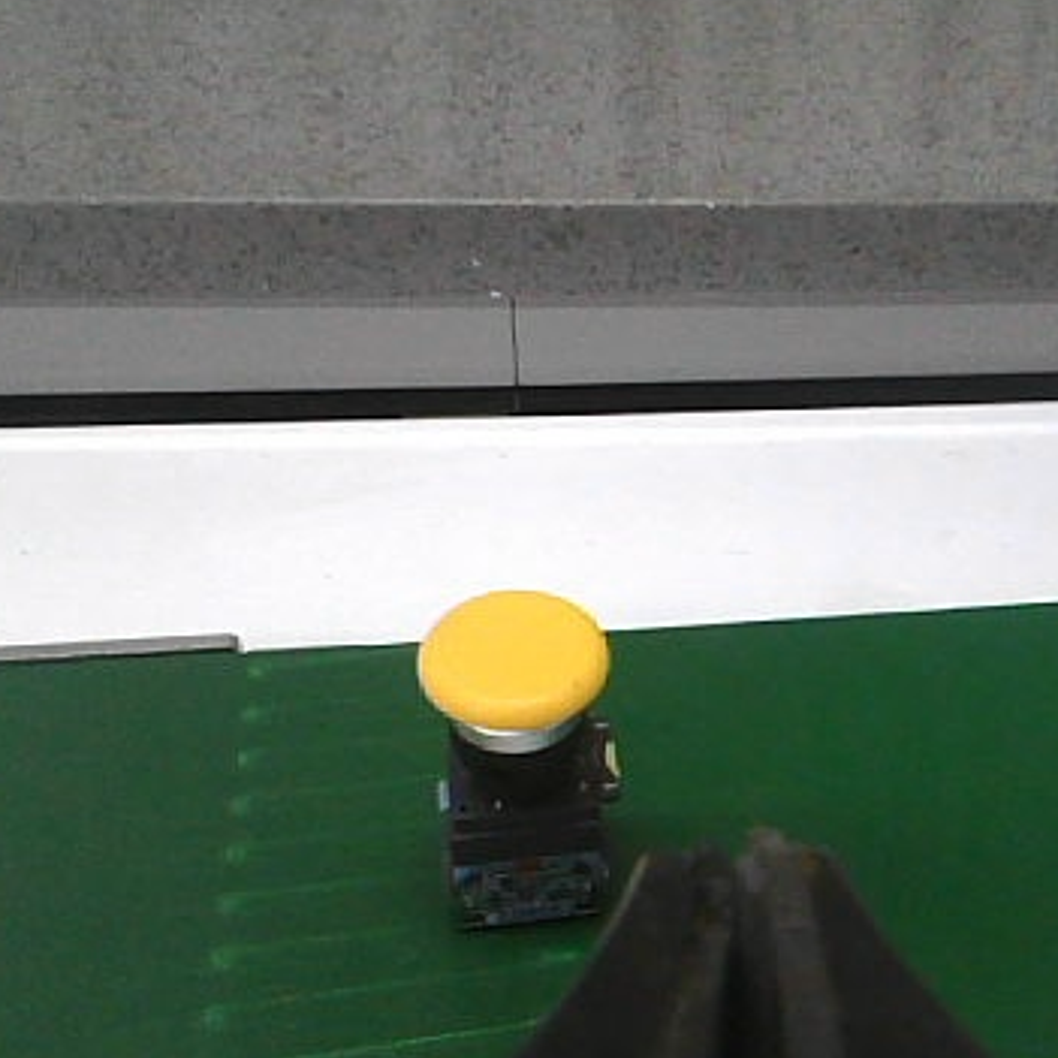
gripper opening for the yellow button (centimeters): 3.7
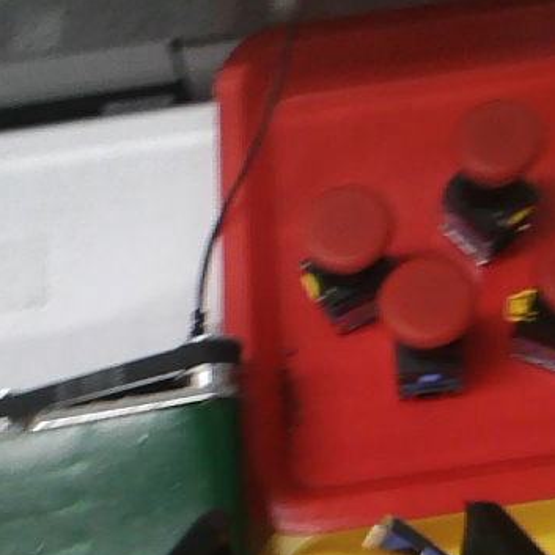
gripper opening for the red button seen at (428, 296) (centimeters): 3.7
